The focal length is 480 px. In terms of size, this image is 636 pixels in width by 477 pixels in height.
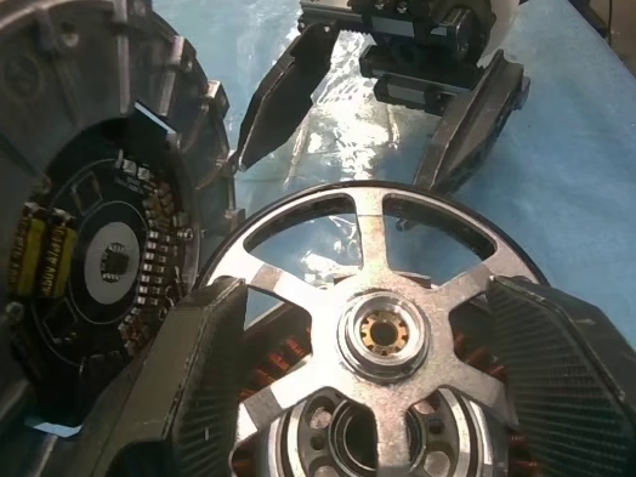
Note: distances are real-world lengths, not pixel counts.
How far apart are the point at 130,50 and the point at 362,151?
6.26 inches

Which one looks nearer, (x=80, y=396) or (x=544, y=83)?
(x=80, y=396)

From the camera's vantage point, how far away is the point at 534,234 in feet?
0.616

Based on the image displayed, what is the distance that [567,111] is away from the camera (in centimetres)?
23.9

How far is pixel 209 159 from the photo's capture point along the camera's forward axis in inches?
4.59

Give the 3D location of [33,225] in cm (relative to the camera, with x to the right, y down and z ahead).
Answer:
(-4.5, -0.2, 7.5)

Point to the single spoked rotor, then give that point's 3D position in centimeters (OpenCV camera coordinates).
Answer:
[379,321], at (1.2, 1.6, 9.3)

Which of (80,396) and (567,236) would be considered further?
(567,236)

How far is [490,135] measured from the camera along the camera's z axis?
16.2cm

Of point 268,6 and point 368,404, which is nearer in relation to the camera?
point 368,404

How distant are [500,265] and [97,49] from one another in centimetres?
8.6

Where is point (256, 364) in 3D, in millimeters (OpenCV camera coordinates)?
(-14, 29, 110)

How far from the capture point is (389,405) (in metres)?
0.088

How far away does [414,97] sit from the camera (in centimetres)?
21.3

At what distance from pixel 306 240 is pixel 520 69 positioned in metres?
0.101

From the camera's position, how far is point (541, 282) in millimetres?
100

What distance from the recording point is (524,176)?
21.0 centimetres

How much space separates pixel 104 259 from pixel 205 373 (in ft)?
0.121
